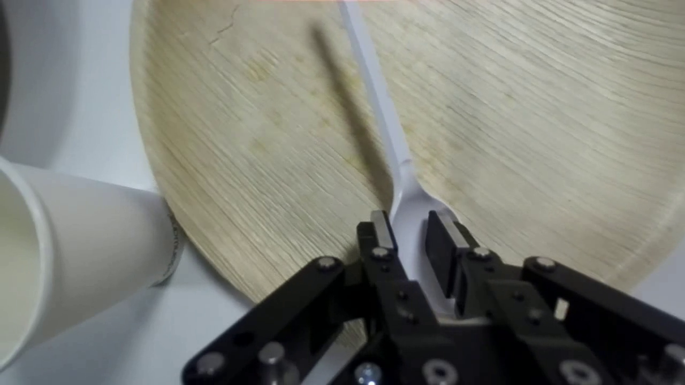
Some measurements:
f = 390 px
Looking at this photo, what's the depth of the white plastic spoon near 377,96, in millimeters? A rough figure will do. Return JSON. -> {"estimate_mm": 169}
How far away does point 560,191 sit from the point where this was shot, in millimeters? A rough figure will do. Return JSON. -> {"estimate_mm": 176}
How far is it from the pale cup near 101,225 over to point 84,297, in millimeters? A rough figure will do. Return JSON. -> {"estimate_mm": 26}
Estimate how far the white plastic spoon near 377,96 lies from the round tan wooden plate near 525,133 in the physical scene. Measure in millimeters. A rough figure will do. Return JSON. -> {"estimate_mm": 70}
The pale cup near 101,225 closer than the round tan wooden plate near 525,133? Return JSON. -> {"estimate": true}
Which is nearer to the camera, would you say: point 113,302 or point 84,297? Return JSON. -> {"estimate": "point 84,297"}
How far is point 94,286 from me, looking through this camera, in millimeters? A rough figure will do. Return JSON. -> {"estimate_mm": 143}
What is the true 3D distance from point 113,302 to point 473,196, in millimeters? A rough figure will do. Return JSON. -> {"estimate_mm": 165}
